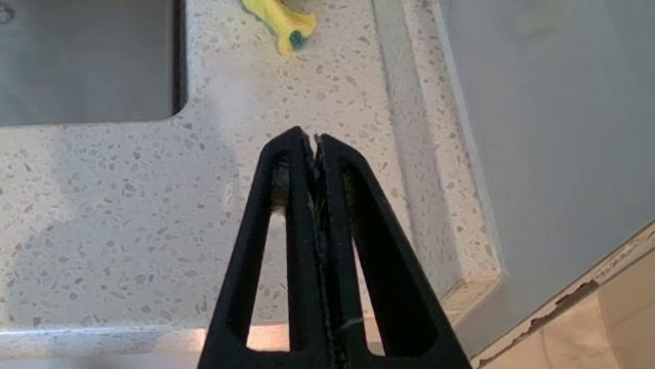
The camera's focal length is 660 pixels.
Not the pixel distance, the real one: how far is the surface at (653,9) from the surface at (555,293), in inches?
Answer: Somewhere around 4.0 inches.
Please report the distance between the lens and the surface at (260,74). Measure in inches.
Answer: Maybe 13.3 inches.
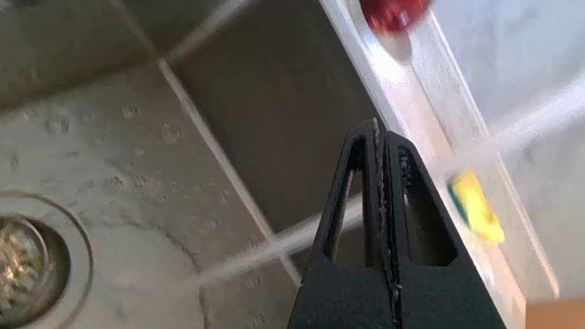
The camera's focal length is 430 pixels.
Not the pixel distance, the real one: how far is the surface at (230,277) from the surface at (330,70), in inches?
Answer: Somewhere around 10.0 inches.
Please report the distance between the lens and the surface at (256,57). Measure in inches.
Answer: Maybe 18.5 inches.
